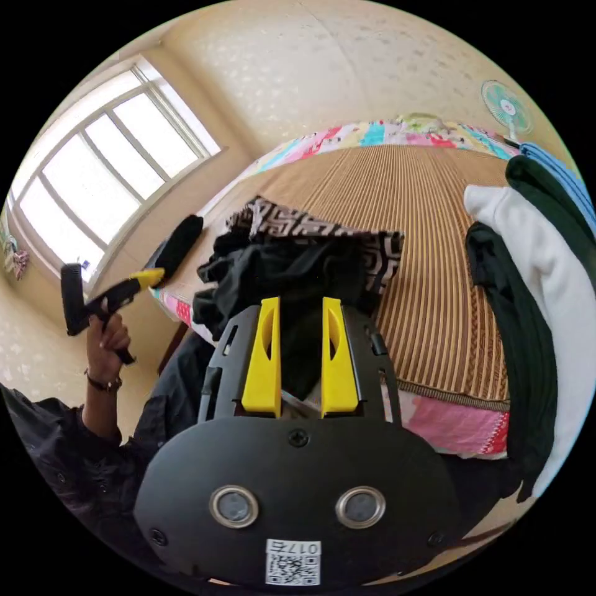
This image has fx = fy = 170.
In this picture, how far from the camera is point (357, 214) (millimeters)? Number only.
316
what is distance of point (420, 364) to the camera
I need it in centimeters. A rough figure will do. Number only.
15
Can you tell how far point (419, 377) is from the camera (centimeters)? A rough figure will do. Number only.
14
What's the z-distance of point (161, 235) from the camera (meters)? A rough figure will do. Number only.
1.11
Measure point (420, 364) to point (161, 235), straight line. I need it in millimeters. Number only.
1695
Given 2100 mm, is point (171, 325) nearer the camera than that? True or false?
true
